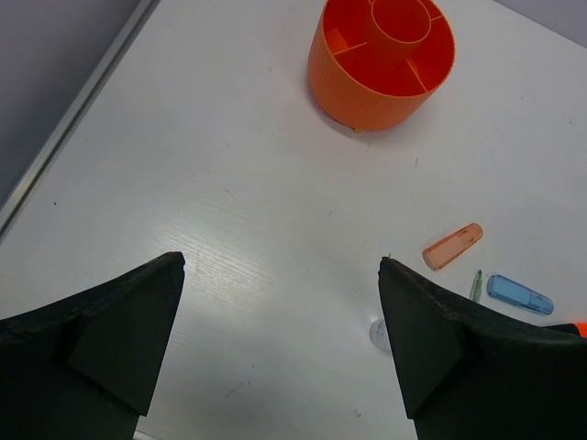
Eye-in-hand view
> Camera distance of the point at (224, 308)? Report lengths in inches.
14.4 inches
> Could you estimate how far the point at (324, 221) is from the camera? Report lengths in inches.
16.0 inches
> Please tell me the depth of the point at (411, 93) as seen from the camera. Report lengths in inches.
14.8 inches
> The point at (221, 71) is how far from the camera? Report lengths in inches.
16.8 inches
> the depth at the point at (247, 42)? Report lengths in inches.
17.4 inches
> For the log: distance between the point at (579, 297) and the point at (224, 308)? Report lengths in inches.
17.1 inches
